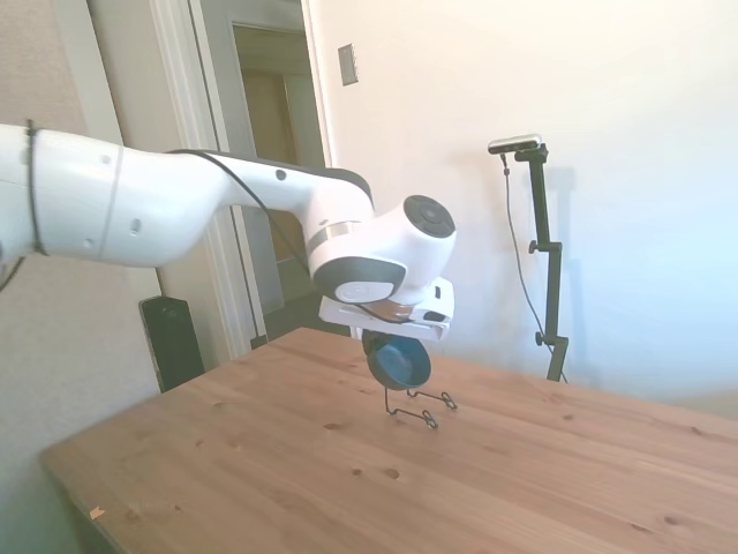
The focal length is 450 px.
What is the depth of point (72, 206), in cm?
36.4
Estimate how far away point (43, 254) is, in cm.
38.4
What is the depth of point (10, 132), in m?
0.361
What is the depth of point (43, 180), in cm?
35.4
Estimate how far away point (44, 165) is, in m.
0.356
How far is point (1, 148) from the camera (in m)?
0.348
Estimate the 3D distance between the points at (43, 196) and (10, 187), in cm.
2.1
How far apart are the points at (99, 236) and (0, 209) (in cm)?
6.7
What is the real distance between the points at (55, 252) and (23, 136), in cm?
9.5
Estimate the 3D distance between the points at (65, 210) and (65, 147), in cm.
5.4
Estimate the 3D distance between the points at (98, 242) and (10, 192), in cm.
6.9
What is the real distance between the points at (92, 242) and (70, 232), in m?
0.018
